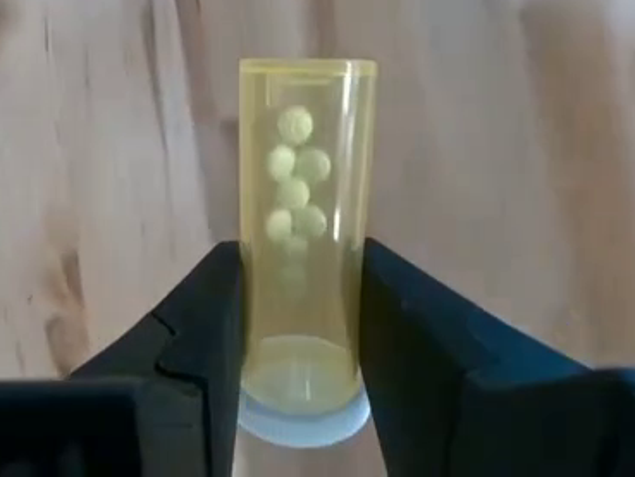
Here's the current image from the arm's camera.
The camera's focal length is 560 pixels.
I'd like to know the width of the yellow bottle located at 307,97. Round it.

2 cm

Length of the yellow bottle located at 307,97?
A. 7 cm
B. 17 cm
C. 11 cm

A

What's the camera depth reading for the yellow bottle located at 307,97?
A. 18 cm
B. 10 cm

B

